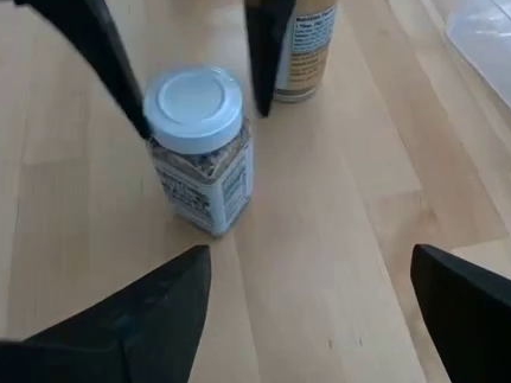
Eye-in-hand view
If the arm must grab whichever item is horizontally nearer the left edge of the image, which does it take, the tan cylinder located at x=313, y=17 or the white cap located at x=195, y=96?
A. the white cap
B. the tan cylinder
A
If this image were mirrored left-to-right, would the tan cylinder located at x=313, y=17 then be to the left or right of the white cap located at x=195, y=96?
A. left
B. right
A
